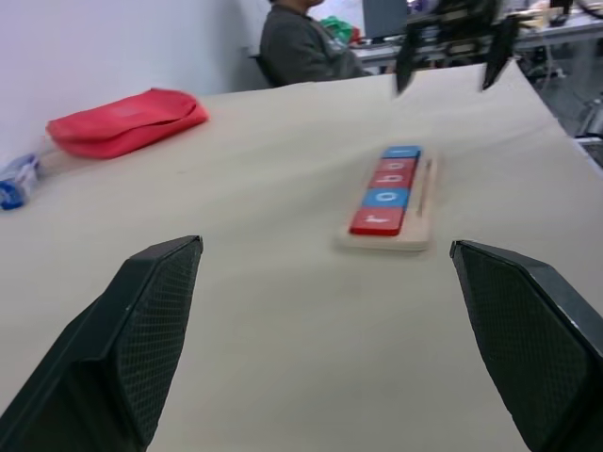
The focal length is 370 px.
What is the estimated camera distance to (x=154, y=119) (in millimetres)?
570

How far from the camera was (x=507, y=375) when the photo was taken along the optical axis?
7.4cm

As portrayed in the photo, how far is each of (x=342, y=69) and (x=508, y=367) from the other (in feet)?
3.354

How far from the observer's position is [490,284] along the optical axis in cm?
8.2

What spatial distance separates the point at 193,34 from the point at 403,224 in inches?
36.69

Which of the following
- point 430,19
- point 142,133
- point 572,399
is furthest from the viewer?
point 142,133

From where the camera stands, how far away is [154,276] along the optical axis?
70 mm

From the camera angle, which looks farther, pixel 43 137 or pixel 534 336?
pixel 43 137

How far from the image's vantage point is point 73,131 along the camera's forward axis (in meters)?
0.547

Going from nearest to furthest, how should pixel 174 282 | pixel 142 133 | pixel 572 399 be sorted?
pixel 572 399
pixel 174 282
pixel 142 133

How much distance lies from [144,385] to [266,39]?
1017 mm

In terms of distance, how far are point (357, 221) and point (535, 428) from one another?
16.6 centimetres

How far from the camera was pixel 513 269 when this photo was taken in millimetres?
74

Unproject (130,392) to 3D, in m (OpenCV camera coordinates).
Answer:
(-0.028, 0.027, 0.060)

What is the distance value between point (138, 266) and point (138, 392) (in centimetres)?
2.3

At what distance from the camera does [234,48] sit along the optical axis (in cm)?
109.4

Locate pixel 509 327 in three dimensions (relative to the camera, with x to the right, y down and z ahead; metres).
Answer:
(0.041, 0.020, 0.074)

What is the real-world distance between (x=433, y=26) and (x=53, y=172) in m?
0.538

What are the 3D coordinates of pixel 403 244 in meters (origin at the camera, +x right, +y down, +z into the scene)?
(0.057, 0.009, 0.209)

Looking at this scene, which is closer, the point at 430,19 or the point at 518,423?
the point at 518,423

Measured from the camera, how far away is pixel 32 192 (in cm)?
47.5

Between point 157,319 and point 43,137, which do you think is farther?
point 43,137

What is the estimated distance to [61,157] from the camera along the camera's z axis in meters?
0.601
